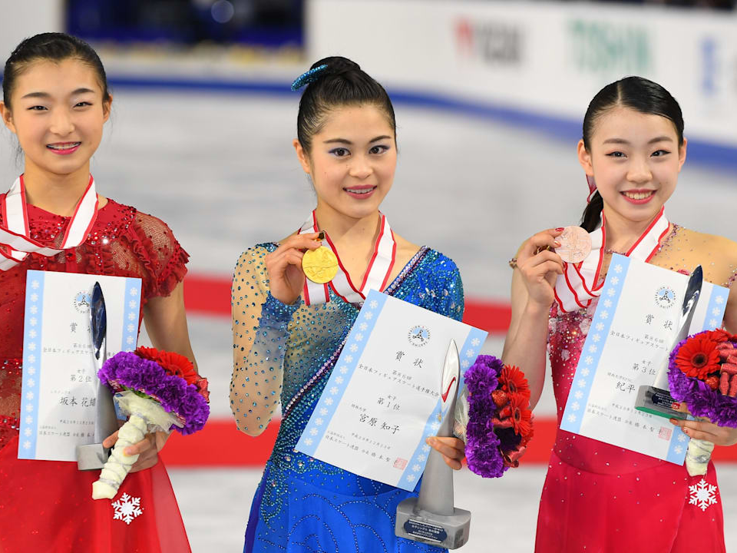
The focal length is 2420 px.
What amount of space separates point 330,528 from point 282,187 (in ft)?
50.8

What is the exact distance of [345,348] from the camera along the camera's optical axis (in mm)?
3853

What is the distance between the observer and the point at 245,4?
40514mm

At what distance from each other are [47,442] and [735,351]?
1089mm

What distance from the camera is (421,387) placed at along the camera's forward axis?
12.5 ft

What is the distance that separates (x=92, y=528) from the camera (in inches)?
157

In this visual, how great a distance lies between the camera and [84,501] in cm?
399

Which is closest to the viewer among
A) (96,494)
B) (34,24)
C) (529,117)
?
(96,494)

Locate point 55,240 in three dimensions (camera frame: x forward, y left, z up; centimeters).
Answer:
(399, 52, 6)

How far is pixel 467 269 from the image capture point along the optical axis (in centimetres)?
1341

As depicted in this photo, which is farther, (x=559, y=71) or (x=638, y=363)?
(x=559, y=71)

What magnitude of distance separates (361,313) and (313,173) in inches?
13.2

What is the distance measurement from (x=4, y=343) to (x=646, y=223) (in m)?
1.10

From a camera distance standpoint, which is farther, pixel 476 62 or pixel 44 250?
pixel 476 62

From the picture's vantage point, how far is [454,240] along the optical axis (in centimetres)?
1540

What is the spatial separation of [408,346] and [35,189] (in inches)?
27.9

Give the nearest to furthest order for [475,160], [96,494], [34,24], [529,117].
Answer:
[96,494], [475,160], [529,117], [34,24]

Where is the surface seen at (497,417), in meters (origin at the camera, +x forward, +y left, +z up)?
(3.51, -0.19, -0.20)

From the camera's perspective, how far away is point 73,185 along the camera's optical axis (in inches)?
159

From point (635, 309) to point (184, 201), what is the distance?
1400 centimetres

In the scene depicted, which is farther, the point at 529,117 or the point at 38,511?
the point at 529,117

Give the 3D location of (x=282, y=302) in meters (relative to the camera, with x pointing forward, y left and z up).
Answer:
(3.89, 0.14, -0.04)

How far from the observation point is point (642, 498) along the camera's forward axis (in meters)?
4.09
